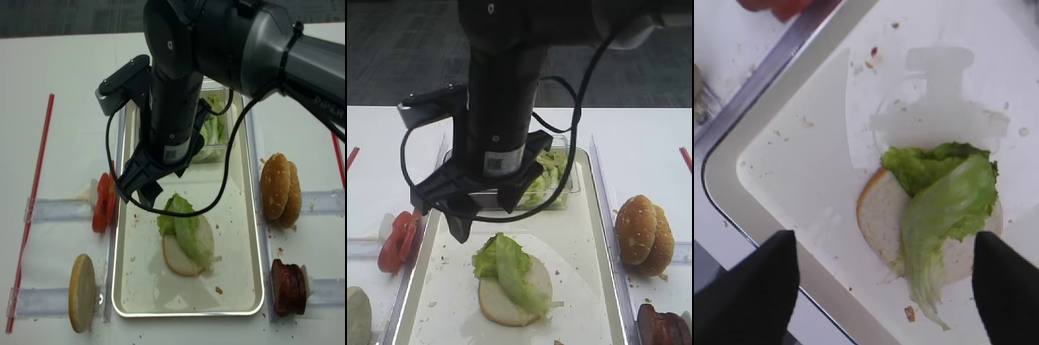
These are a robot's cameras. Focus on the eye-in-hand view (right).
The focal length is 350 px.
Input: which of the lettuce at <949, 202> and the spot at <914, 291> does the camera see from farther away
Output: the spot at <914, 291>
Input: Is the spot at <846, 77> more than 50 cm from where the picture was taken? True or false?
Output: false
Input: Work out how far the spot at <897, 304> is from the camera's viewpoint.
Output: around 27.2 cm
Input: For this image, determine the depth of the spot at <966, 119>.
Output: around 21.8 cm
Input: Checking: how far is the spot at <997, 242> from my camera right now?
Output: around 10.5 cm
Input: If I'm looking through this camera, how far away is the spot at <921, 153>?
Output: around 21.5 cm
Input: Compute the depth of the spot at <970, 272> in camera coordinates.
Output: around 23.8 cm
